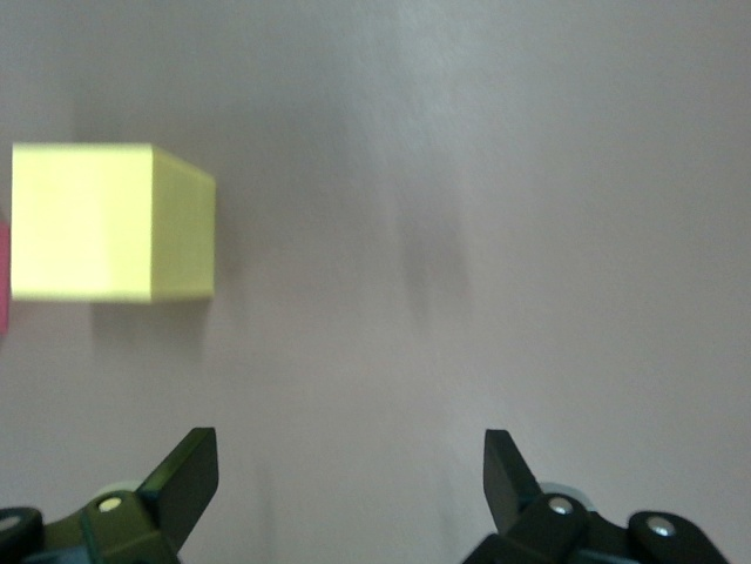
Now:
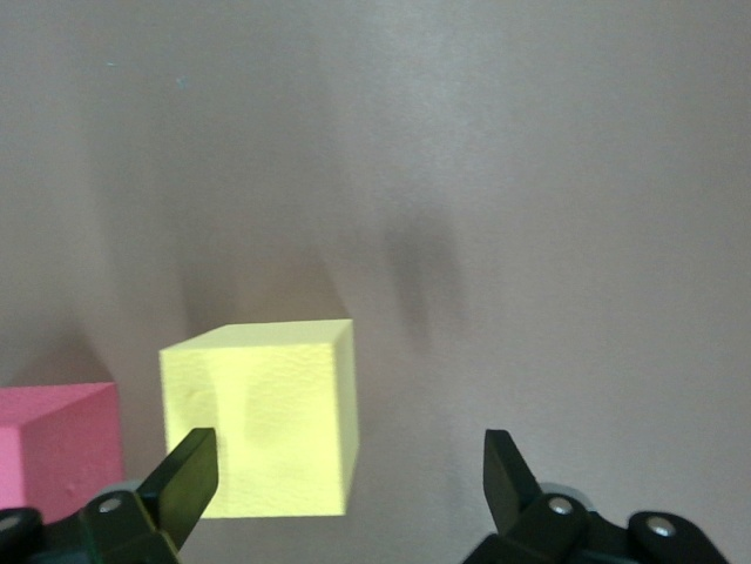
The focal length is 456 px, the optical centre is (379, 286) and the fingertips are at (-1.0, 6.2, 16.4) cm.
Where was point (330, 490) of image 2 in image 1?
[142, 277]
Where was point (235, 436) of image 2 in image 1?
[69, 227]
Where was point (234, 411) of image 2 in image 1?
[69, 206]
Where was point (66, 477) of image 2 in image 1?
out of view
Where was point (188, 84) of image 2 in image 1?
out of view
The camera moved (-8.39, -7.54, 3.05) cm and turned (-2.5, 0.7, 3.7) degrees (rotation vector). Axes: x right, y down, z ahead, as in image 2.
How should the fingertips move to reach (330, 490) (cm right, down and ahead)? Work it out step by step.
In image 1: (142, 277)
Lens distortion: small
Corrected for the turn = (142, 277) rotated by (2.5, -0.7, -3.7) degrees = (134, 273)
Shift in y = 273 - 490 = -217 px
Pixels from centre = 273 - 286 = -13 px
Depth = (focal length × move down - pixels from centre × move ahead) / shift = (456 × (-7.54) - (-13) × 3.05) / (-217) = (-3438.24 - (-39.65)) / (-217) = -3398.59 / (-217) = 15.7 cm
Right of the camera = (x - centre x) × depth / focal length = (330 - 379) × 15.7 / 456 = -1.7 cm
Down from the camera = (y - centre y) × depth / focal length = (490 - 286) × 15.7 / 456 = 7.0 cm
From the fingertips = (right, down, depth) - fingertips = (-1.7, 7.0, 15.7) - (-1.0, 6.2, 16.4) = (-0.7, 0.8, -0.7) cm
Is that point where the fingertips would close? yes
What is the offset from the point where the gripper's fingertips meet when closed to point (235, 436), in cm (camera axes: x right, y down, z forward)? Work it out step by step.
In image 1: (69, 227)
Lens distortion: small
Corrected for the turn = (69, 227) rotated by (2.5, -0.7, -3.7) degrees = (55, 227)
Shift in y = 227 - 436 = -209 px
Pixels from centre = 227 - 286 = -59 px
Depth = (focal length × move down - pixels from centre × move ahead) / shift = (456 × (-7.54) - (-59) × 3.05) / (-209) = (-3438.24 - (-179.95)) / (-209) = -3258.29 / (-209) = 15.6 cm
Right of the camera = (x - centre x) × depth / focal length = (235 - 379) × 15.6 / 456 = -4.9 cm
Down from the camera = (y - centre y) × depth / focal length = (436 - 286) × 15.6 / 456 = 5.1 cm
From the fingertips = (right, down, depth) - fingertips = (-4.9, 5.1, 15.6) - (-1.0, 6.2, 16.4) = (-3.9, -1.1, -0.8) cm
Is that point where the fingertips would close? maybe
